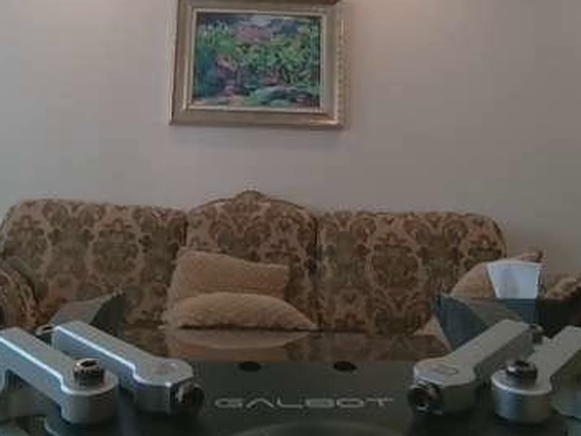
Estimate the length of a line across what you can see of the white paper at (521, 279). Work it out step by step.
Physical size ≈ 8.2 cm
Opposite edges: (491, 279), (538, 279)
Apparent size = 538 - 491 = 47 px
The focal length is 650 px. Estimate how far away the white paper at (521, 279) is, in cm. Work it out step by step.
Depth = focal length × physical size / apparent size = 650 × 8.2 / 47 = 113.4 cm
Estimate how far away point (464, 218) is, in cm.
264.4
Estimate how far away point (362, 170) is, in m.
2.975
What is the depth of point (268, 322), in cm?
190.0
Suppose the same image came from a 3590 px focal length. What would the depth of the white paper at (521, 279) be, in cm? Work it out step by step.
Depth = focal length × physical size / apparent size = 3590 × 8.2 / 47 = 626.3 cm
